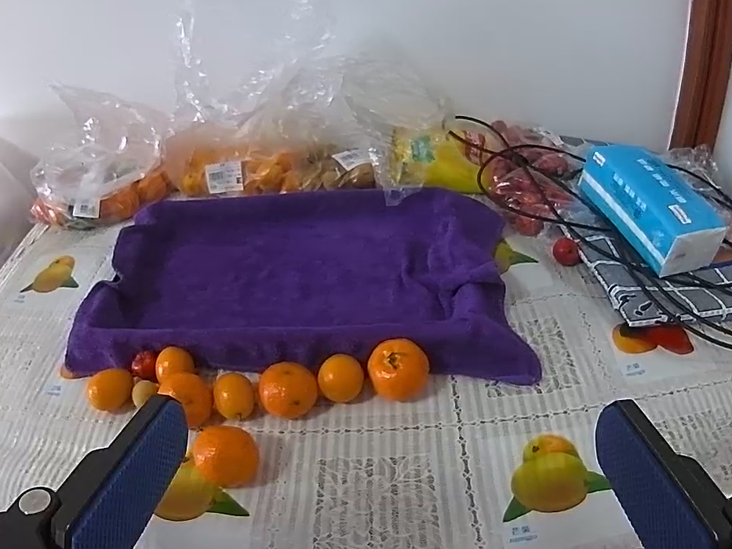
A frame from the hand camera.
Q: If the blue tissue pack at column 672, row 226 were tagged 'small' and the largest orange at column 285, row 388 tagged 'large', would the tags be wrong?
A) no B) yes
A: B)
Q: Which item needs a wide doorway for the arm to carry it through, the blue tissue pack or the largest orange at column 285, row 388?
A) the largest orange B) the blue tissue pack
A: B)
Q: Suppose the blue tissue pack slid a tiny bit right within the picture. Would its on-screen distance from the largest orange at column 285, row 388 grow?
A) no B) yes
A: B)
Q: Suppose the blue tissue pack gets bumped rightward in the photo. Does that move it toward the centre?
A) no B) yes
A: A)
